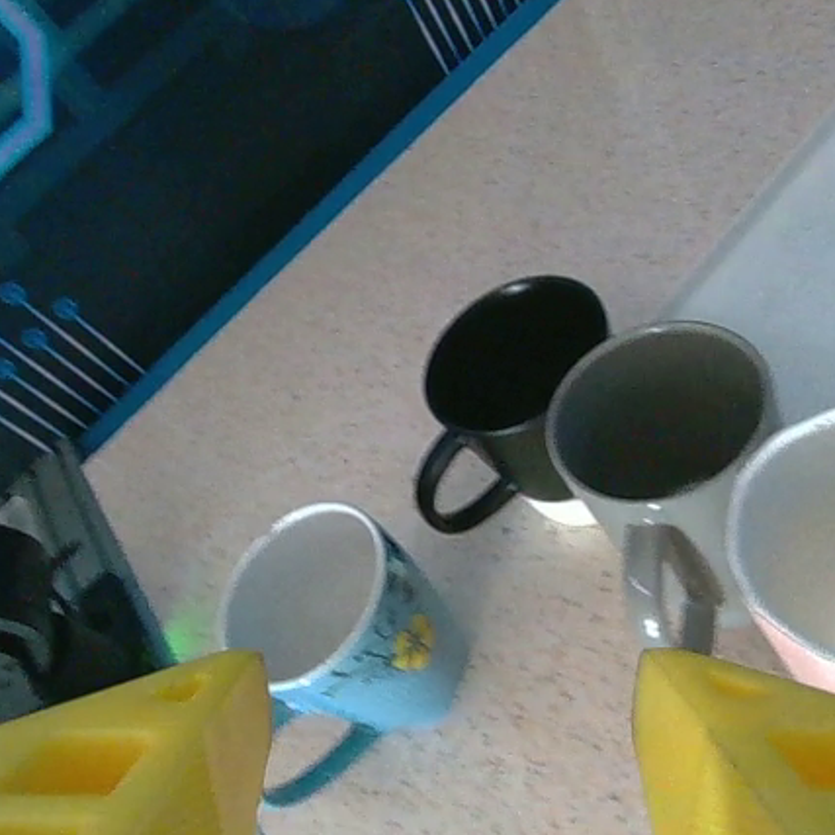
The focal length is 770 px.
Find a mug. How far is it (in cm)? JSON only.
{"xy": [360, 642], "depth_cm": 28.7}
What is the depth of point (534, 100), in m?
0.66
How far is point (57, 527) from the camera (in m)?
0.62
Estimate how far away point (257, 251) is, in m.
0.73
